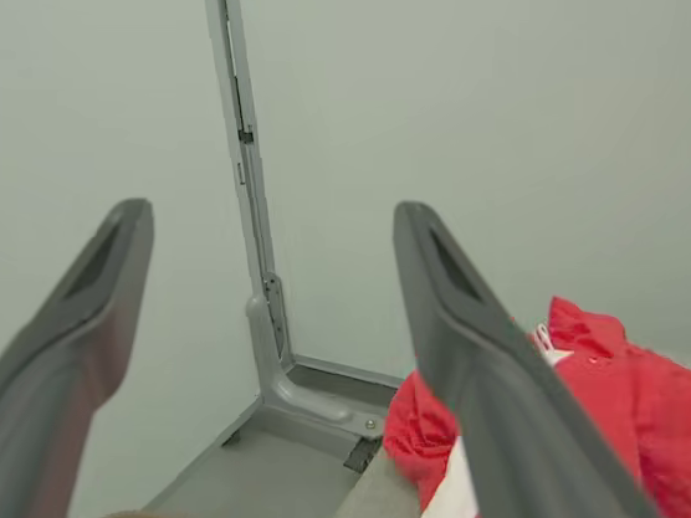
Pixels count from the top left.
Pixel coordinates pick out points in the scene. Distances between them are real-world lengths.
As the crow flies, the point at 544,313 to the point at 357,324 is 29.4 centimeters.
The distance between the lens and the point at 56,254 is 62.4 centimeters.
Of the point at 557,245 and the point at 264,401, the more distant from the viewpoint is the point at 264,401.
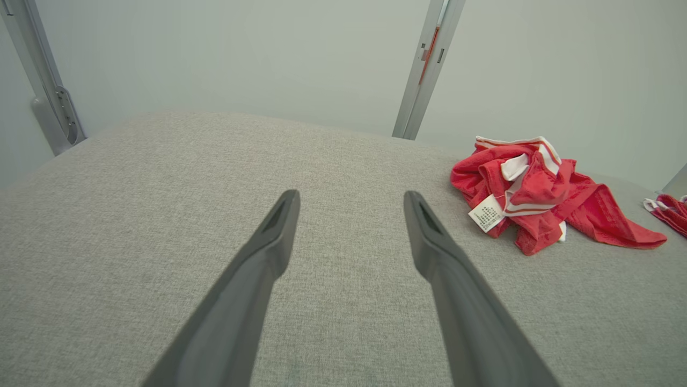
As the crow flies, the point at 304,360 to the point at 308,31 is 68.2 centimeters.
The distance between the lens and the point at 361,155 is 37.9 centimeters.
Of the point at 149,262 and the point at 344,114, the more distant from the viewpoint is the point at 344,114.
